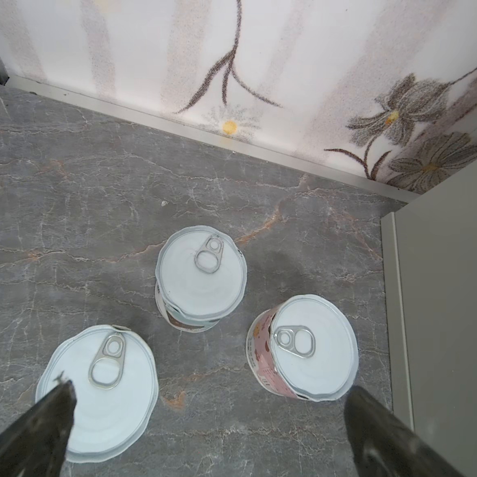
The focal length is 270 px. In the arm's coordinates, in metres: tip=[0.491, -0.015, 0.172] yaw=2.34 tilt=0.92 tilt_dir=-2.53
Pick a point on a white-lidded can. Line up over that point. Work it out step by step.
White-lidded can: pixel (105, 358)
Where the gripper would land: (167, 384)
Offset right in the picture ~ -0.048 m
Offset up in the picture ~ 0.017 m
Picture right, in the arm's axes = (cos(yaw), sin(yaw)) = (cos(2.34), sin(2.34)) = (-0.696, 0.718)
Picture up, in the arm's axes = (-sin(yaw), cos(yaw)) = (-0.718, -0.696)
Move = offset right * picture right + offset up * picture up = -0.048 * (-0.696, 0.718) + 0.017 * (-0.718, -0.696) = (0.021, -0.046) m
Goal = tip + move = (0.491, -0.015) + (0.021, -0.046) = (0.512, -0.061) m
Distance to move = sqrt(0.021**2 + (-0.046)**2) = 0.051 m
Lined up before moving (within 0.02 m)? 0.051 >= 0.02, so no
